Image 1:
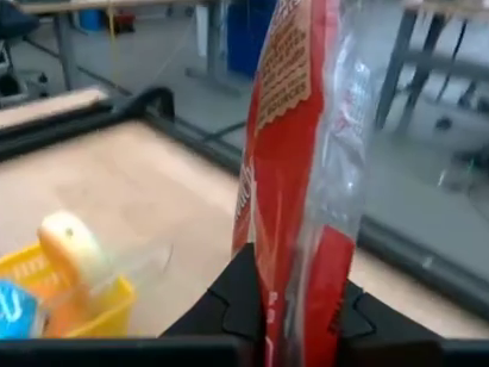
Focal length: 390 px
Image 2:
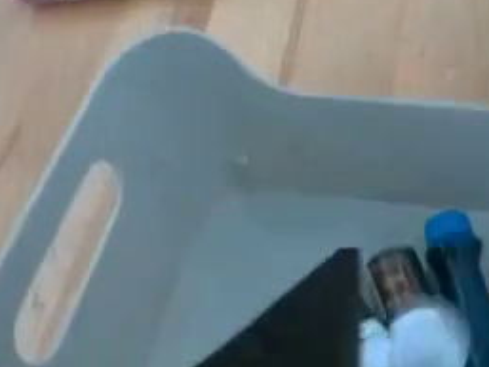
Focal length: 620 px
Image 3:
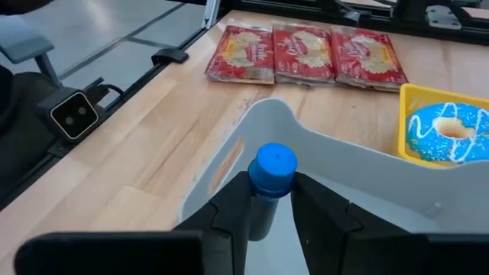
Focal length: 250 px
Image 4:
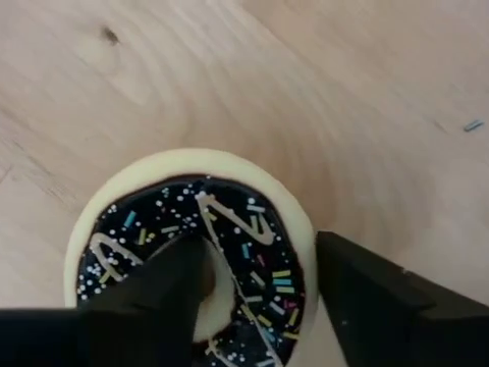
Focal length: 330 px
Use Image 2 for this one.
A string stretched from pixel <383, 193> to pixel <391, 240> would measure 0.02 m.
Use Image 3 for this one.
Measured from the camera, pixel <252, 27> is 0.47 m away.
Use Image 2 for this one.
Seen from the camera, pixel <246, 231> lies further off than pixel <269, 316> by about 0.15 m.
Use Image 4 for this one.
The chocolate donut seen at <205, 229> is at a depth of 0.09 m.
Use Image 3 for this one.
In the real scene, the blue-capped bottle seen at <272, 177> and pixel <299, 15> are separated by 0.51 m, point to point.
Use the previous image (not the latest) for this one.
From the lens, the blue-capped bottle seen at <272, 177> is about 0.09 m away.
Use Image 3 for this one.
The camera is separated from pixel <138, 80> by 0.37 m.
